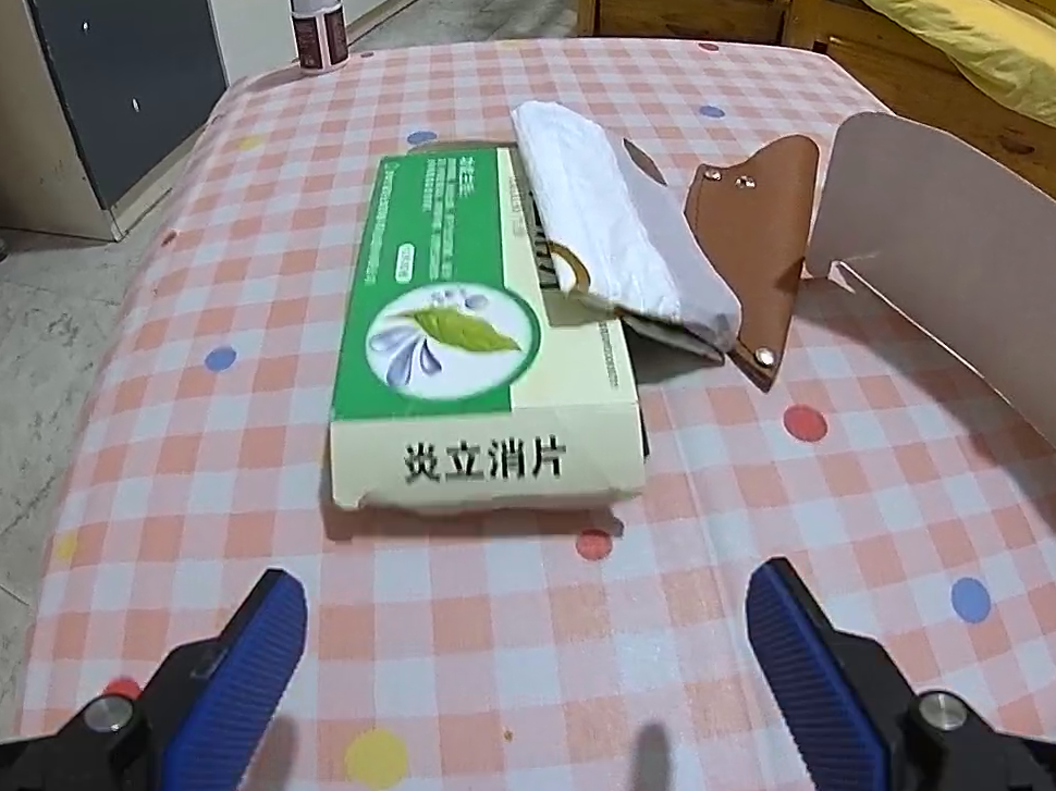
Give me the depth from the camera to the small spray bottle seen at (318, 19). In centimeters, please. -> 35 cm.
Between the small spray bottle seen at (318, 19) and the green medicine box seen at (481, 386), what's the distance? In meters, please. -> 0.32 m.
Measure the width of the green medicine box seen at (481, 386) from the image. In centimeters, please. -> 8 cm.
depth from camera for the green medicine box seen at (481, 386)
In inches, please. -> 7 in.
